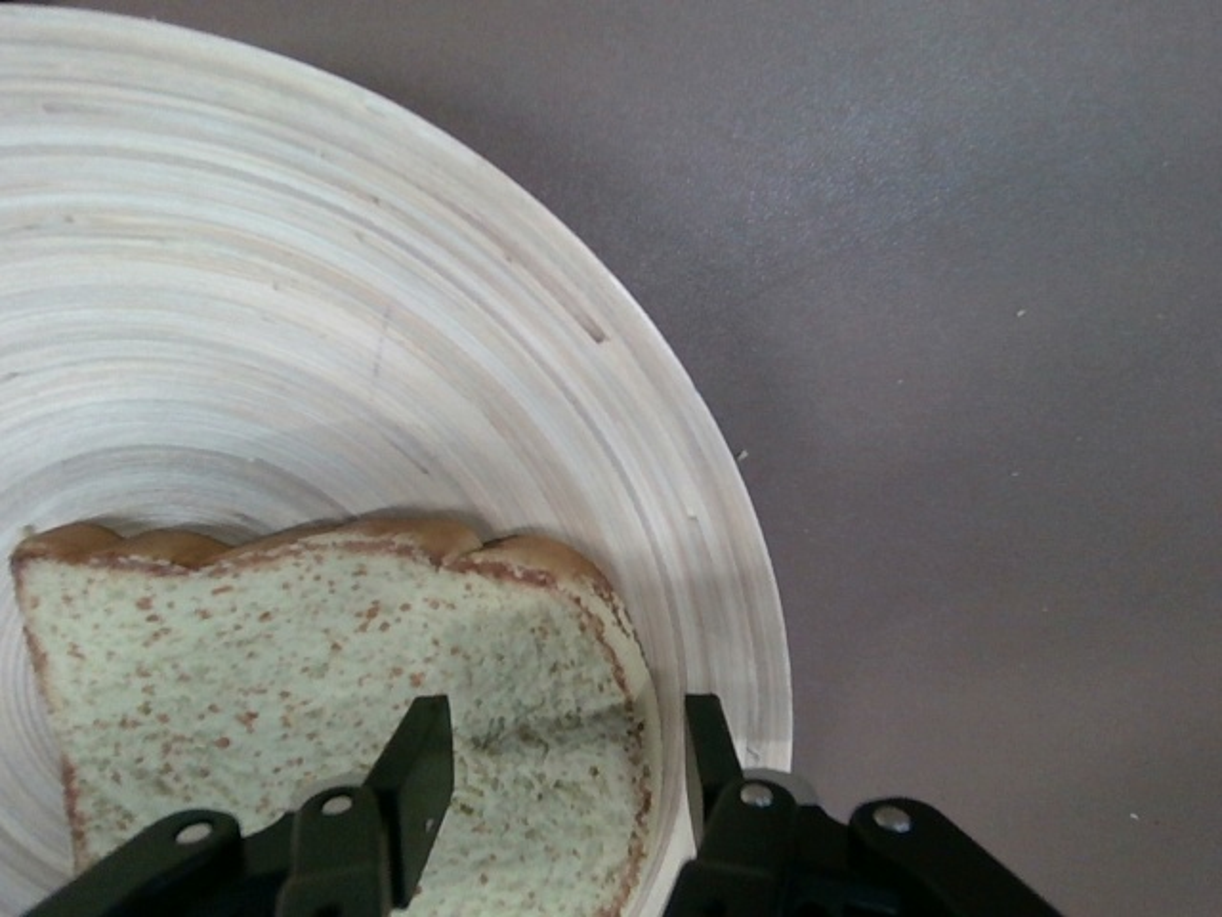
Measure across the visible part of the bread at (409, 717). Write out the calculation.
Actual span ≈ 14.2 cm
Endpoints: (52, 721), (655, 715)
Span in pixels = √((655 − 52)² + (721 − 715)²) = 603 px
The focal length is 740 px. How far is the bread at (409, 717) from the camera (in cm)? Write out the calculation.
Depth = focal length × actual span ÷ span in pixels = 740 × 14.2 ÷ 603 = 17.4 cm
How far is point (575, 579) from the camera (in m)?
0.161
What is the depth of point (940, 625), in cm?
21.2
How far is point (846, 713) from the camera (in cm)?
21.5
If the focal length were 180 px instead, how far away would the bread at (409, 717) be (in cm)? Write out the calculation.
Depth = focal length × actual span ÷ span in pixels = 180 × 14.2 ÷ 603 = 4.2 cm
